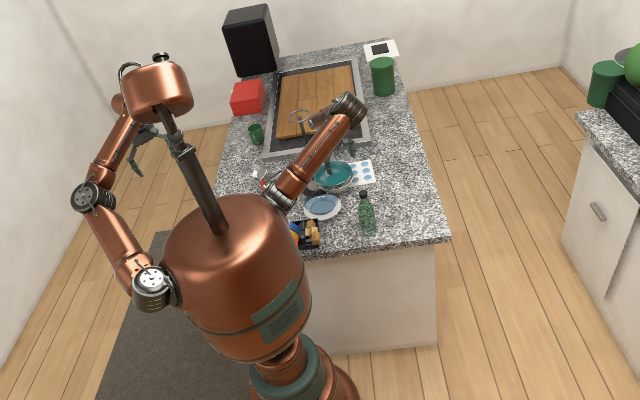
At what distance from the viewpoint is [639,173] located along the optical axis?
1.834m

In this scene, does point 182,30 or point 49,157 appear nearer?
point 49,157

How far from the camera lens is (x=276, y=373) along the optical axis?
1677 millimetres

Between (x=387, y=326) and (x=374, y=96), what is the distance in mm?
1322

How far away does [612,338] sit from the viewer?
226.0 cm

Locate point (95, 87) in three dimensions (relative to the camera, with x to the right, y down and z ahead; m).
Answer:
(-2.155, -1.080, 4.315)

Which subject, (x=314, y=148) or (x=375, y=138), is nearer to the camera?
(x=314, y=148)

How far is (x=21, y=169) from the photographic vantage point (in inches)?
127.55

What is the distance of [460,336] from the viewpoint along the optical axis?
2419 millimetres

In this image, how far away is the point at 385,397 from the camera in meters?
2.253

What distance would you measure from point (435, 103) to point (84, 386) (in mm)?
3501

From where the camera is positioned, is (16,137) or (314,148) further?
(16,137)

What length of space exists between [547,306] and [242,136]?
195.2 cm

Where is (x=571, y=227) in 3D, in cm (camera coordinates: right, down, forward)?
(142.0, 15.5, 253.8)

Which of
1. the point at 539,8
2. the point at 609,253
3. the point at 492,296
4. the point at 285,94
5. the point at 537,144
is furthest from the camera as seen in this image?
the point at 539,8

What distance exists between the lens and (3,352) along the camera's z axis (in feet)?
9.400

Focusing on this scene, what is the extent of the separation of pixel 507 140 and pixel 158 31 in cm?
311.6

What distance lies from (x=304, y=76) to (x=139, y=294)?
6.767 feet

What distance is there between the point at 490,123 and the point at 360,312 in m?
2.328

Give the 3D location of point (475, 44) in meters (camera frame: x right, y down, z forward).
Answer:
(1.415, -1.415, 4.089)

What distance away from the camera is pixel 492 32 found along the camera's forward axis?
401.8 centimetres

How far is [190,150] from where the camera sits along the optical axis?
112.1 cm

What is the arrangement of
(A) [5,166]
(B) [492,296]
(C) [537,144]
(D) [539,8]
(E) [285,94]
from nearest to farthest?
(B) [492,296]
(E) [285,94]
(A) [5,166]
(C) [537,144]
(D) [539,8]
